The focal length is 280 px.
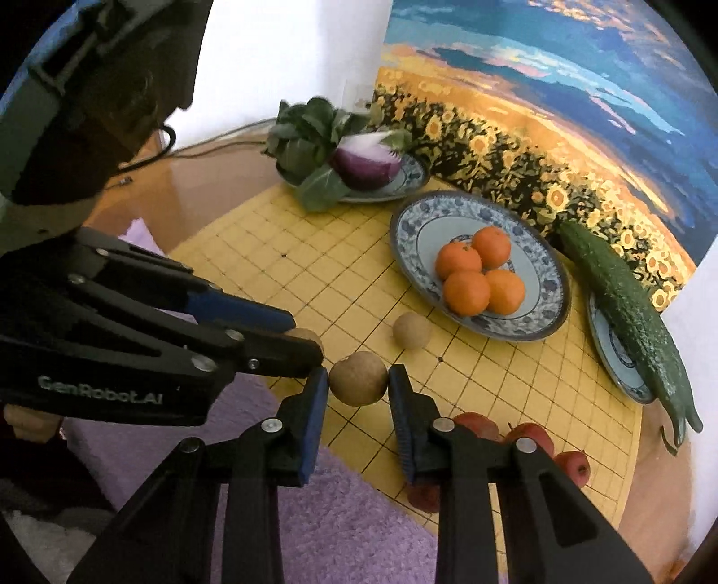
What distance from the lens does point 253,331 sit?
0.100 m

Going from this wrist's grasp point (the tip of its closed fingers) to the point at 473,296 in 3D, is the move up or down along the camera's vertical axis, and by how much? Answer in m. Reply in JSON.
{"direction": "up", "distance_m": 0.039}

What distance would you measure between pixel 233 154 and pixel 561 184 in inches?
17.02

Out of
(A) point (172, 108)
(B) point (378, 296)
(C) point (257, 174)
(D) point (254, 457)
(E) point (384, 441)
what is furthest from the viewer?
(C) point (257, 174)

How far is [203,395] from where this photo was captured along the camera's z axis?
0.059 metres

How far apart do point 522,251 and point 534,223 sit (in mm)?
74

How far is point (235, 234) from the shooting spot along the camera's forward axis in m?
0.225

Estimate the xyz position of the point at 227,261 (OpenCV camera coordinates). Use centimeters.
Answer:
(-10.7, -3.2, 20.5)

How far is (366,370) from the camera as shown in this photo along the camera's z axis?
0.114 meters

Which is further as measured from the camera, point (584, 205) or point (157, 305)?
point (584, 205)

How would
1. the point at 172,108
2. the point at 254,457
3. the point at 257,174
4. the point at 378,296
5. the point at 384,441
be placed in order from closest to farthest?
1. the point at 254,457
2. the point at 172,108
3. the point at 384,441
4. the point at 378,296
5. the point at 257,174

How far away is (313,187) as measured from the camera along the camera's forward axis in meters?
0.226

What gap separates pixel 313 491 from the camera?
11.3 cm

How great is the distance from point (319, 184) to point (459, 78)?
8.62 inches

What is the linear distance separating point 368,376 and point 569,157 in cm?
30.7

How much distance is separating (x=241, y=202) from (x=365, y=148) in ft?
0.451

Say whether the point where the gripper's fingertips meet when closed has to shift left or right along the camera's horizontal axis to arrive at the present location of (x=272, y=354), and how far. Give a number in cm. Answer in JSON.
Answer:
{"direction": "left", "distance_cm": 3.5}

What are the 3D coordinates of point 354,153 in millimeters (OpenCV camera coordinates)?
(-5, -132, 223)

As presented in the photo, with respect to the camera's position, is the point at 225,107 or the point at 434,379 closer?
the point at 434,379

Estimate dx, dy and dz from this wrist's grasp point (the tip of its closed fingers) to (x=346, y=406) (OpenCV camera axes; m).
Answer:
(-0.009, 0.024, 0.020)

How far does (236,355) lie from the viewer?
8.4 centimetres

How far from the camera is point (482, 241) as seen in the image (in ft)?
0.668

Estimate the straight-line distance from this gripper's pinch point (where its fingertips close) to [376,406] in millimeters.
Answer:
34

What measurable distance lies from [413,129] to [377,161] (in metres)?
0.144

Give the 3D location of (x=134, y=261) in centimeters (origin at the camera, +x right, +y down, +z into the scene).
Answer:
(-10.3, -1.8, 9.4)

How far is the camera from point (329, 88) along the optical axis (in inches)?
13.41

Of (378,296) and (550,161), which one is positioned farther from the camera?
(550,161)
